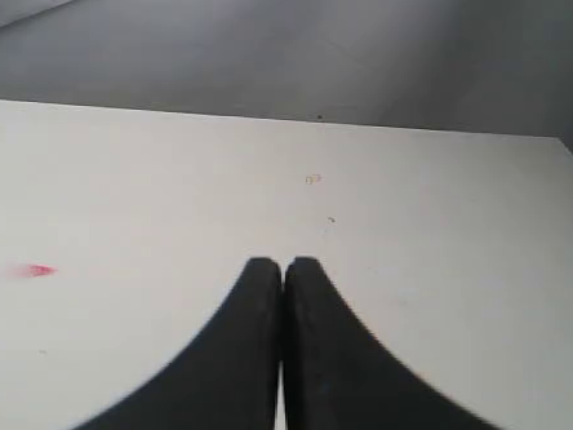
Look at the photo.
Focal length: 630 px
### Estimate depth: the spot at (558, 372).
It's 0.401 m away.

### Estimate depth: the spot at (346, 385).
It's 0.074 m away.

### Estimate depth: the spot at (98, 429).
It's 0.066 m away.

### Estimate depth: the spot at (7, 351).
It's 0.372 m away.

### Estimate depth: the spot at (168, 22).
It's 0.689 m away.

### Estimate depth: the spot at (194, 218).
It's 0.498 m away.

